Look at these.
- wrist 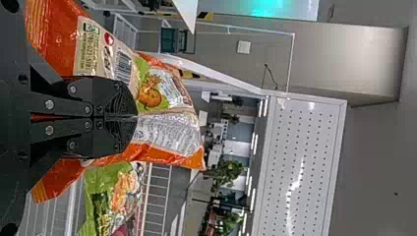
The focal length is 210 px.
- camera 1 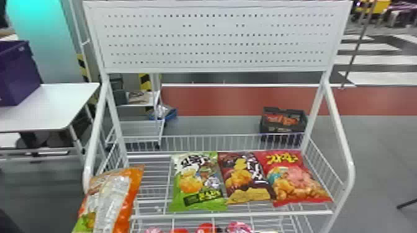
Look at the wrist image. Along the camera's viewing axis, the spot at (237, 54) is 2.21 m out.
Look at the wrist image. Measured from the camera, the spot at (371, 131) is 2.33 m away.
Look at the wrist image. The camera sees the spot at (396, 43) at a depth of 2.01 m.
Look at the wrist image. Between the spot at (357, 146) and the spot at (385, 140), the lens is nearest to the spot at (385, 140).
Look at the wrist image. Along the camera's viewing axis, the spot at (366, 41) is 2.04 m out.
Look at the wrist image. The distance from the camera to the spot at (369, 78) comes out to 2.03 m.
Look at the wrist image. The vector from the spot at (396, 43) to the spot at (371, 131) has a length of 0.92 m.
